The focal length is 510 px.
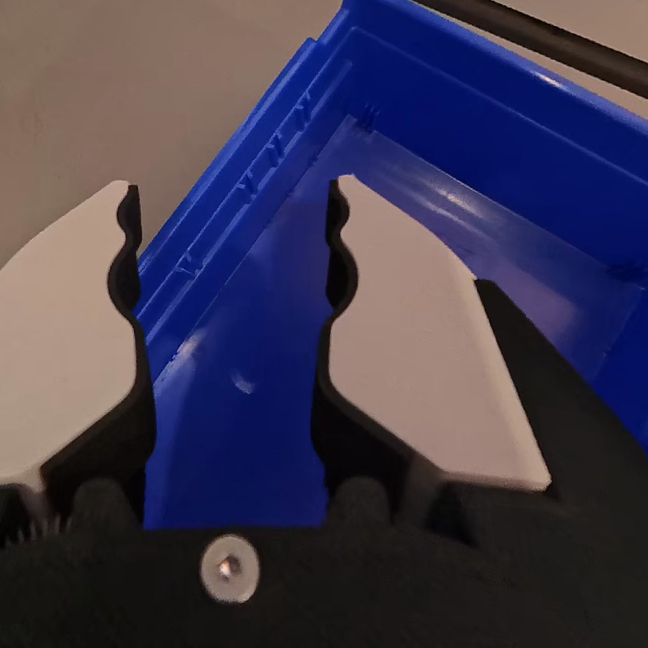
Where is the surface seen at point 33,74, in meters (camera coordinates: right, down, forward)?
(-0.196, -0.167, 0.292)

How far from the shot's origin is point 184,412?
0.289 metres

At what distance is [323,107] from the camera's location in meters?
0.249

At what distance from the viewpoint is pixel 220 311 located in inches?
11.49

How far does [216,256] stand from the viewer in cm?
25.1

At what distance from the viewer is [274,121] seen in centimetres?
21.1

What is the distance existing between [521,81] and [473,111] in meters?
0.032

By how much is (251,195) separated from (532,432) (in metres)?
0.191

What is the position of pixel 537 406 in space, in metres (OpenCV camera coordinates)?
(0.028, 0.010, 0.080)

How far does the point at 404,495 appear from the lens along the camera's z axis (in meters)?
0.075

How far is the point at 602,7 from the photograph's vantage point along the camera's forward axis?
31.1 cm

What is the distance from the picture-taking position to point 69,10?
29.5 centimetres

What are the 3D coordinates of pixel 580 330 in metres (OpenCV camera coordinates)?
(0.130, -0.002, 0.301)

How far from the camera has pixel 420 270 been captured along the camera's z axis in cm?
10.0
